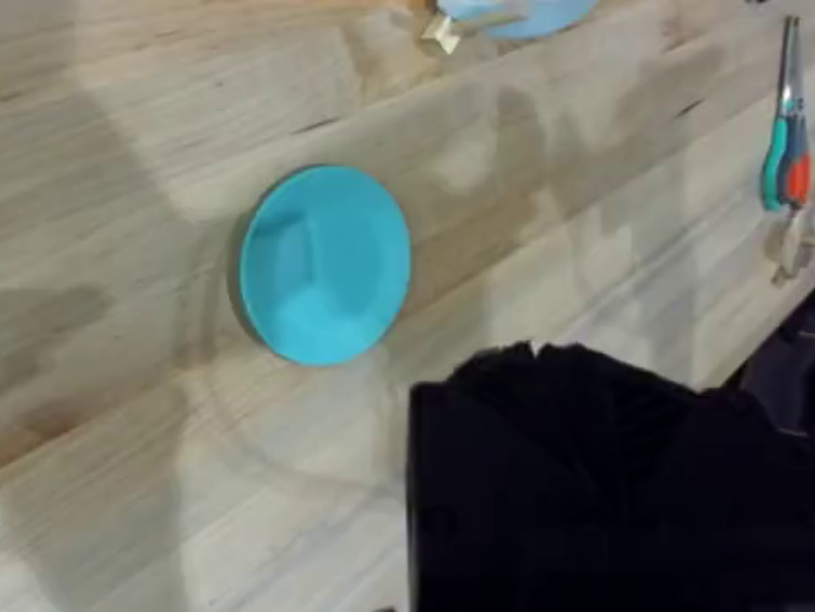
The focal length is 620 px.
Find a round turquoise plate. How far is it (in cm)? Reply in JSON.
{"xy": [325, 252], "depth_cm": 35.7}
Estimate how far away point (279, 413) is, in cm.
36.5
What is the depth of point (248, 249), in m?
0.32
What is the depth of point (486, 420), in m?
0.15
